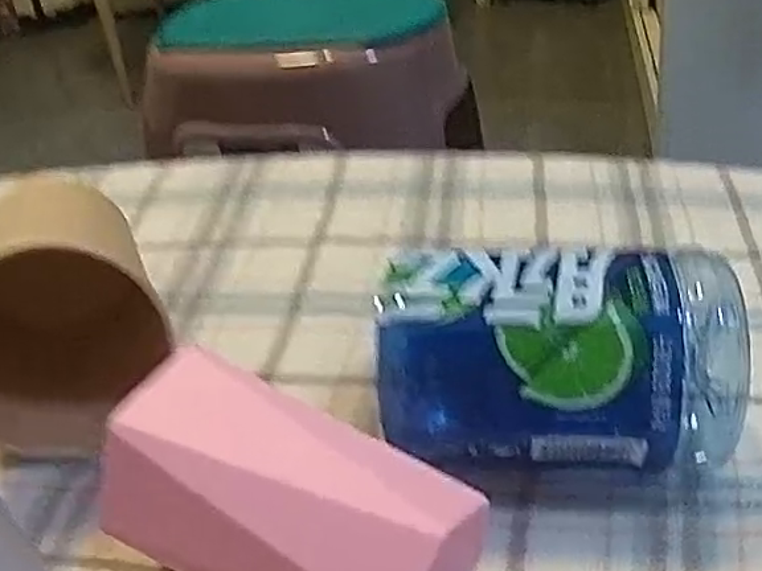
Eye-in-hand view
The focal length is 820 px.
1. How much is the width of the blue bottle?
6.6 cm, roughly.
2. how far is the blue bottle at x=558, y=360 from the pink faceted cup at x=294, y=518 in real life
My estimate is 8.5 cm.
